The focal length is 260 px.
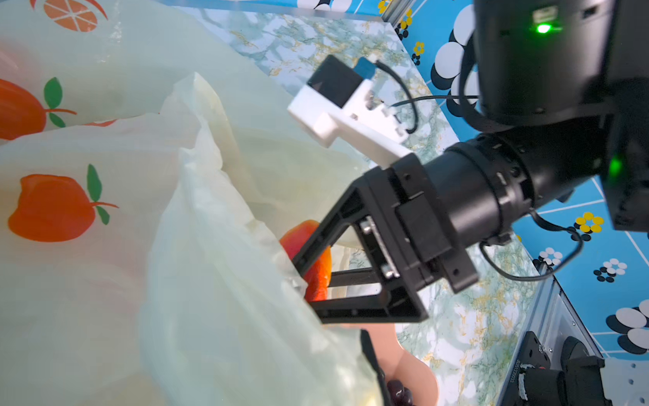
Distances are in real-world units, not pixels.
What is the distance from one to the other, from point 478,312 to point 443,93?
503 mm

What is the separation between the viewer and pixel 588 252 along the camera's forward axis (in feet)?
1.75

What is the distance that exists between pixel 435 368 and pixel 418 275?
1.094 ft

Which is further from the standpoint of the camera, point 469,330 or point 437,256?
point 469,330

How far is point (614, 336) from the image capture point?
1.810ft

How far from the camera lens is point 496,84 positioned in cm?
11.9

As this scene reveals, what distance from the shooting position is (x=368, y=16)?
2.013 feet

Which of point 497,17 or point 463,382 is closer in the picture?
point 497,17

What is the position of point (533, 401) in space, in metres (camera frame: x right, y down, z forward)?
(0.339, 0.300, 0.393)

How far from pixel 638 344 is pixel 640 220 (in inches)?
30.08

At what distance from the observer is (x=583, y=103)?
0.10 metres

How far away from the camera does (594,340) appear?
22.91 inches

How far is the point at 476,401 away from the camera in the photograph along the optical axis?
0.38 meters

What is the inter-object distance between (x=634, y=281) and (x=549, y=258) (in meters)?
0.15

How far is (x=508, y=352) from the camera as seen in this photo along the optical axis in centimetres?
44.3

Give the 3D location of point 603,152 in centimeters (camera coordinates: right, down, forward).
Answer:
(15.2, -2.5, 12.4)

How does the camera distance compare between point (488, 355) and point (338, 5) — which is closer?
point (488, 355)
